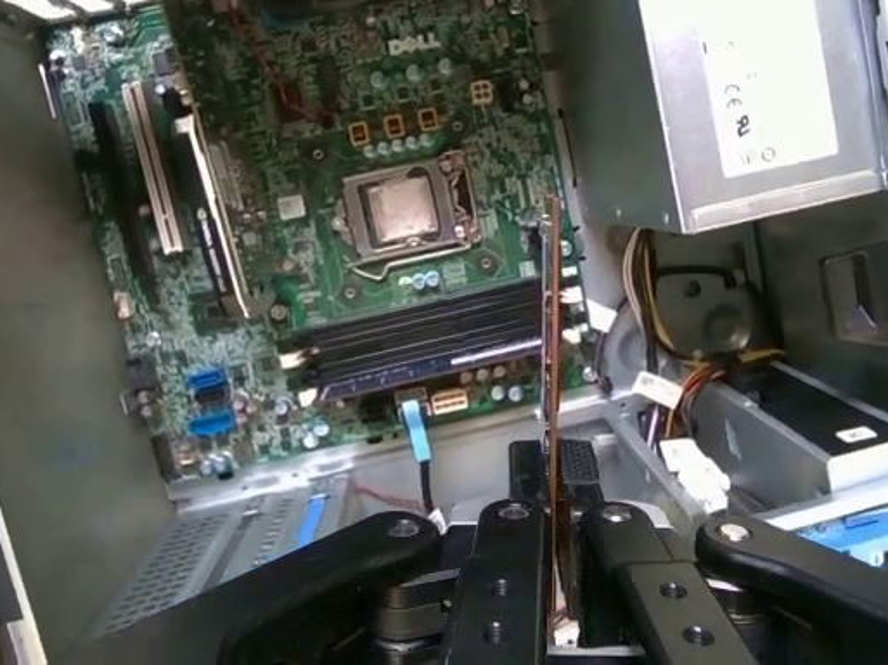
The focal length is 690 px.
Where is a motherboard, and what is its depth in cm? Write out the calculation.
Position in the image: (317, 193)
Opposite edges: (100, 247), (556, 145)
Size in pixels = sqrt((556 - 100)^2 + (247 - 145)^2) = 467 px
Real size ≈ 24.6 cm
Depth = focal length * real size / size in pixels = 690 * 24.6 / 467 = 36.3 cm
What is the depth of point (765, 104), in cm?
23.4
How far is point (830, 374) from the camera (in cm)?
33.1
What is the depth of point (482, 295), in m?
0.37
